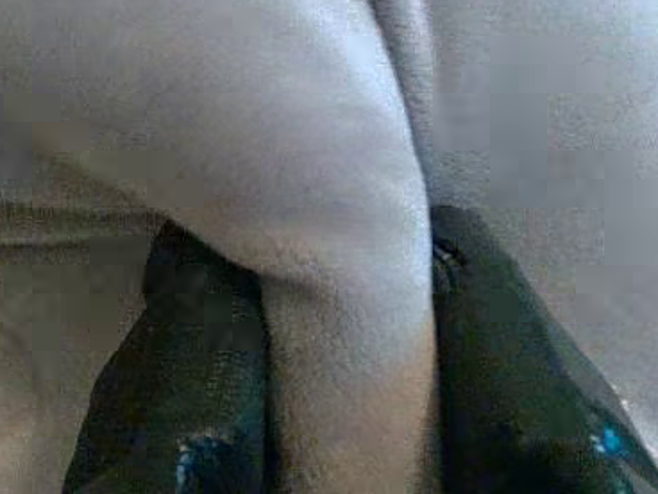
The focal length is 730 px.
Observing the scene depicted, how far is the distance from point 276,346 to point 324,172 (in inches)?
0.64

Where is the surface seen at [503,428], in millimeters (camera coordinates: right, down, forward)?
(14, 15, 63)

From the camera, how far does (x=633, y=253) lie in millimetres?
97

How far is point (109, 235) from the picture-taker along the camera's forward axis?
87 mm

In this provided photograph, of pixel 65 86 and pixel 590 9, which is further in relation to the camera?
pixel 590 9

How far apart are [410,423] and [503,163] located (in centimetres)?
4.0

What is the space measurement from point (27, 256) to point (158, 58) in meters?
0.043

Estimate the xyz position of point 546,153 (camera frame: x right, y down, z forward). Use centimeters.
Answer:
(2.7, -1.2, 9.4)

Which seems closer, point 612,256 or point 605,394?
point 605,394

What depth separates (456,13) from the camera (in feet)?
0.276

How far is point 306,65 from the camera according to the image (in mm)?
64

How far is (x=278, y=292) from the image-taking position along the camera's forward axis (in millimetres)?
67

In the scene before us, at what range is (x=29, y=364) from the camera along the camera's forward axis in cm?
9.8

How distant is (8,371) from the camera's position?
0.324 ft

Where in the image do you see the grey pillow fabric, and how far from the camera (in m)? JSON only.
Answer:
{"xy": [340, 287], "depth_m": 0.066}

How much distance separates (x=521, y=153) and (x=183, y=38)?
0.163 feet

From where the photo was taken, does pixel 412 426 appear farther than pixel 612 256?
No

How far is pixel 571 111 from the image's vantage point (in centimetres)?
9.3
